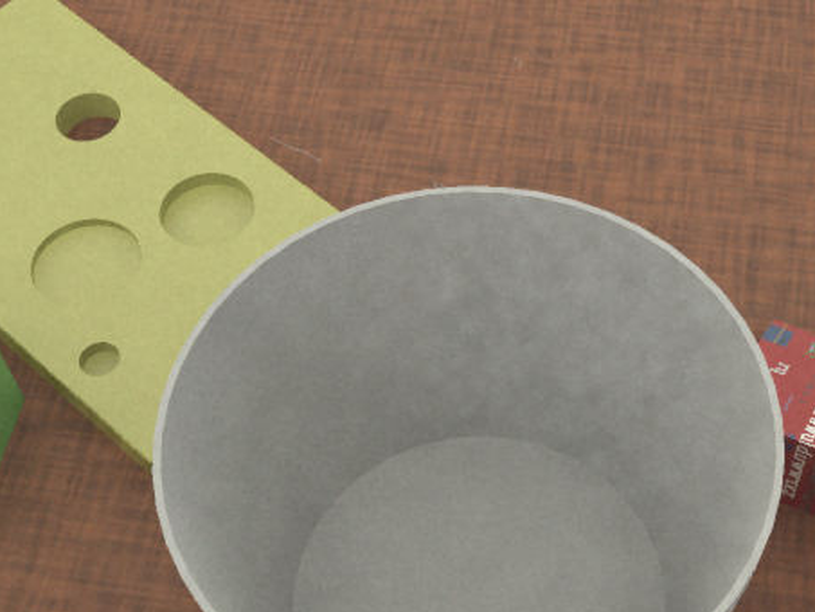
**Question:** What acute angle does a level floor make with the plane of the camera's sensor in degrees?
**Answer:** 36

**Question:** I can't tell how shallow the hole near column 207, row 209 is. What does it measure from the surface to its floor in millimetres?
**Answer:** 5

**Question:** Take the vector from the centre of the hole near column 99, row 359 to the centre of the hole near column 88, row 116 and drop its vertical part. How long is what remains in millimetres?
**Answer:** 93

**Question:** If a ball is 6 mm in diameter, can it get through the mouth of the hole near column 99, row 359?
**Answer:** yes

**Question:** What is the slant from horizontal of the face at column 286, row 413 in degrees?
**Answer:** 78

